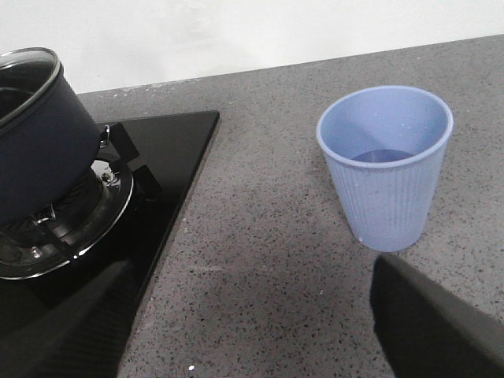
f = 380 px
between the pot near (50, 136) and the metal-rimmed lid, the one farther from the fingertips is the metal-rimmed lid.
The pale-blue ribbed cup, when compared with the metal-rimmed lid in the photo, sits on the right.
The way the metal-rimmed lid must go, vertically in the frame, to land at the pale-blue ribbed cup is down.
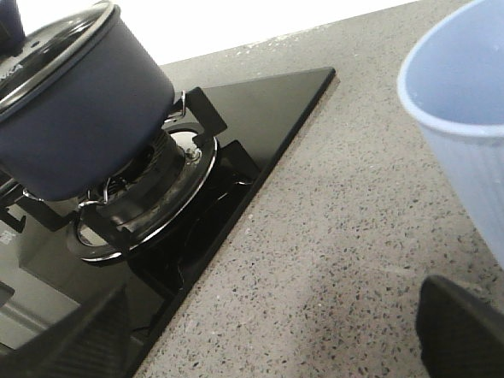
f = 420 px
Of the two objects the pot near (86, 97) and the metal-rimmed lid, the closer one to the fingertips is the pot.
